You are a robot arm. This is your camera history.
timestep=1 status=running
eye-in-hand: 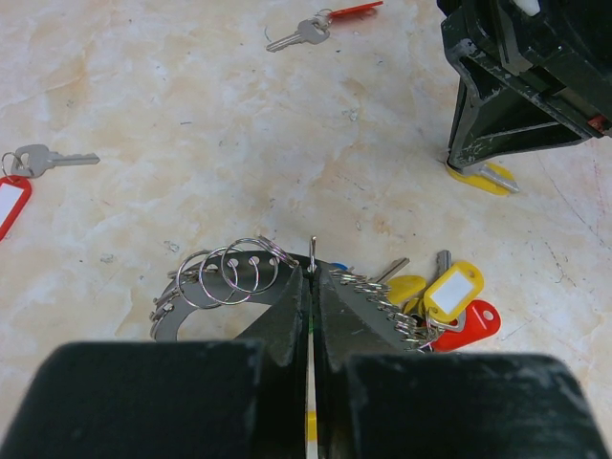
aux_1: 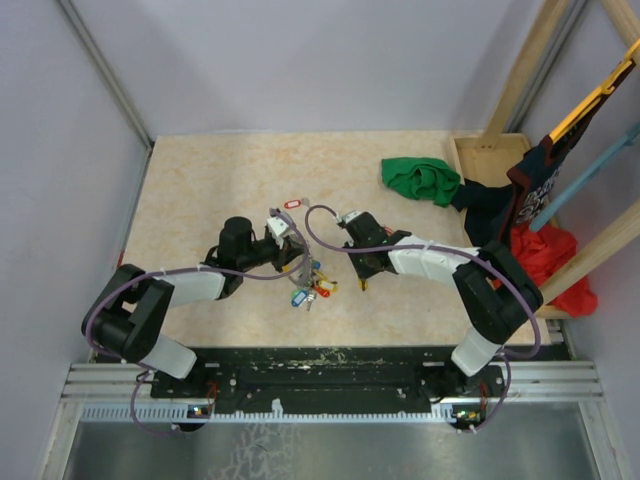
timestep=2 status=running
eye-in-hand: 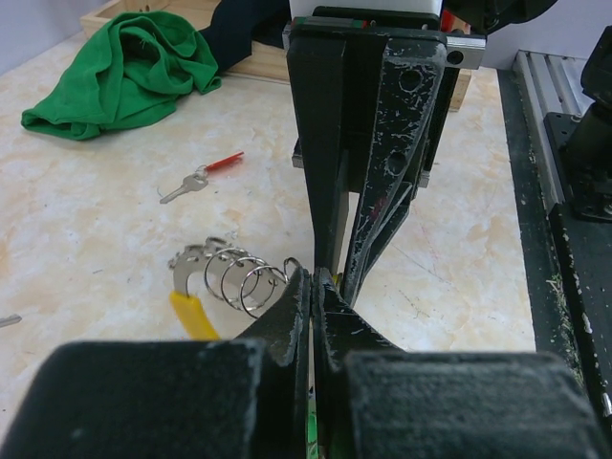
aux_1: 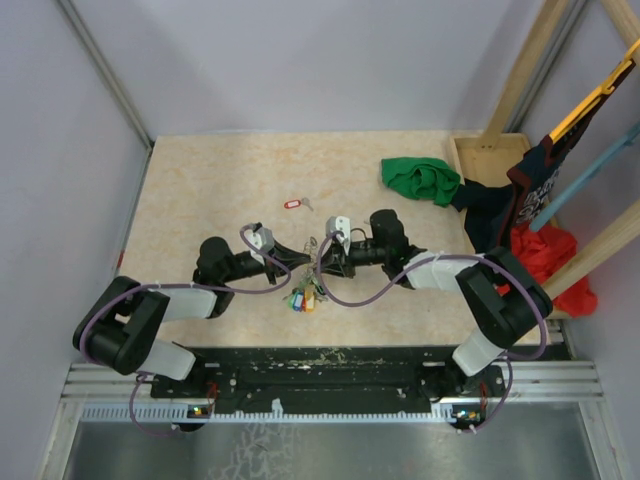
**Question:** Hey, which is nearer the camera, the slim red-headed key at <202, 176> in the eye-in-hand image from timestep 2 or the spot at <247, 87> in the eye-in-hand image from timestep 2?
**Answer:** the slim red-headed key at <202, 176> in the eye-in-hand image from timestep 2

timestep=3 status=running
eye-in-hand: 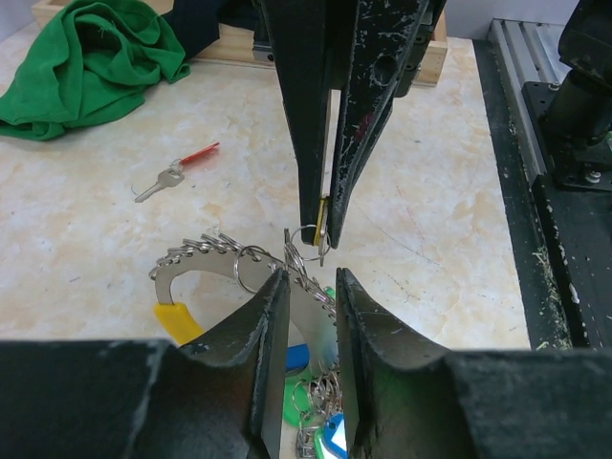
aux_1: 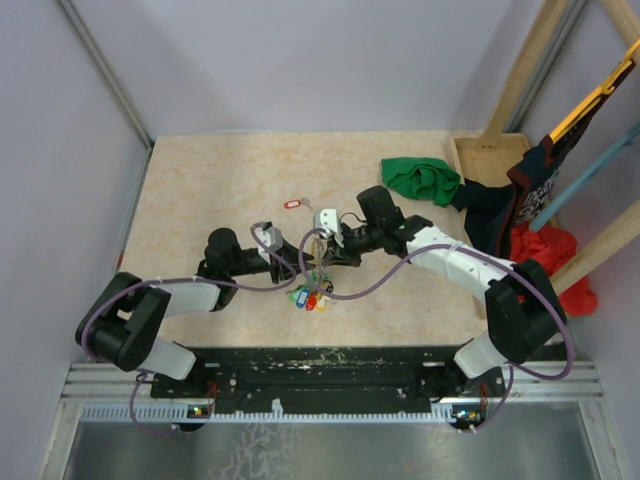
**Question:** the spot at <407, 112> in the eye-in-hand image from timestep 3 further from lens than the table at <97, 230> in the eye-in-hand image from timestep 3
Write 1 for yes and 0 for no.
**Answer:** 1

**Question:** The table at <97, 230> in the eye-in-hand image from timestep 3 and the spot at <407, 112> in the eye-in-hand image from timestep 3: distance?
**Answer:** 36.4 centimetres

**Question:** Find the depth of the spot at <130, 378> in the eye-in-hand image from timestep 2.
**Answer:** 3.3 centimetres

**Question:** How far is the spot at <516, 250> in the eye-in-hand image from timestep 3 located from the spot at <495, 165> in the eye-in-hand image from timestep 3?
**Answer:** 10.1 centimetres

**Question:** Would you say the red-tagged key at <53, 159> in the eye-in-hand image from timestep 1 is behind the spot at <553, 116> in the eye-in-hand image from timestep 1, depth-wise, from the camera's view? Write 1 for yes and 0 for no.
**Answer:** 1

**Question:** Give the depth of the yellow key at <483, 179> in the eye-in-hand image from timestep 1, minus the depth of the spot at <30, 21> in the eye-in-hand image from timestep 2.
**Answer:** -30.1 centimetres

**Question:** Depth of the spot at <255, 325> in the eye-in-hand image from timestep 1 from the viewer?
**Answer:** 9.3 centimetres

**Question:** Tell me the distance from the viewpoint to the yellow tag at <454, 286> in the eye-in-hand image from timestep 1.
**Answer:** 22.0 centimetres

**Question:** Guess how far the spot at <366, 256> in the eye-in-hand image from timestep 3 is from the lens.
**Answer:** 32.1 centimetres

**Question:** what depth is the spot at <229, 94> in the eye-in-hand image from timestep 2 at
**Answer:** 51.5 centimetres

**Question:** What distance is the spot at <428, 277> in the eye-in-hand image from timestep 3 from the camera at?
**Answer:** 30.9 centimetres

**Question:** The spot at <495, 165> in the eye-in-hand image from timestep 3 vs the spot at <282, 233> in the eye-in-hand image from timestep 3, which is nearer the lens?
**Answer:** the spot at <282, 233> in the eye-in-hand image from timestep 3

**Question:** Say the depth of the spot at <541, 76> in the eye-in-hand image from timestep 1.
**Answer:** 15.4 centimetres

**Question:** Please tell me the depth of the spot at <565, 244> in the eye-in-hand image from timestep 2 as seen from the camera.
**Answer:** 35.3 centimetres

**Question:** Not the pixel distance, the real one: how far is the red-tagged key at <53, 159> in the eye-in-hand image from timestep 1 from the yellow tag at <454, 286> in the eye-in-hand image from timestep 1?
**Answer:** 26.7 centimetres

